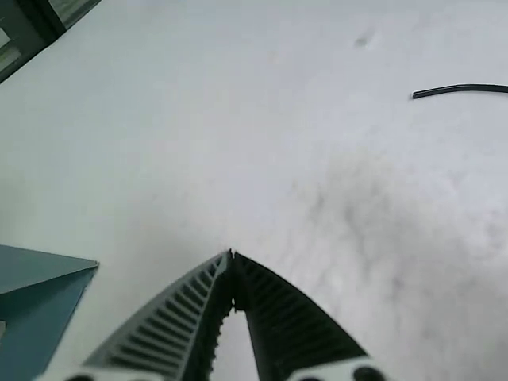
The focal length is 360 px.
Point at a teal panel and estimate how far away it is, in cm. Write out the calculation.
Location: (39, 294)
Edge pixels: (49, 253), (49, 363)
Size in the image = 363 - 253 = 110 px
Actual size ≈ 6.2 cm
Depth = focal length × actual size / size in the image = 360 × 6.2 / 110 = 20.3 cm
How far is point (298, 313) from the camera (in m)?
0.096
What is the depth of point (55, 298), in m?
0.203
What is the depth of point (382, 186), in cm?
21.4
